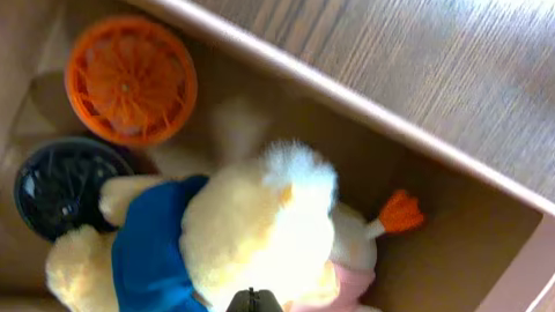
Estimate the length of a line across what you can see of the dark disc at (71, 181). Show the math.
Real span ≈ 4.8 cm
Edges: (49, 240), (88, 138)
Span in pixels = √((88 - 49)² + (240 - 138)²) = 109 px
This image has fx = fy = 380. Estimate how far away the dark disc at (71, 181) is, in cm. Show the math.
Depth = focal length · real span / span in pixels = 380 · 4.8 / 109 = 16.7 cm
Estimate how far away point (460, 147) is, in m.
0.209
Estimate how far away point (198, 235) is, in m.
0.119
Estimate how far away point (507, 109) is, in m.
0.206
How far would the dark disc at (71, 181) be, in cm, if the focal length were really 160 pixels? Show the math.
Depth = focal length · real span / span in pixels = 160 · 4.8 / 109 = 7.0 cm
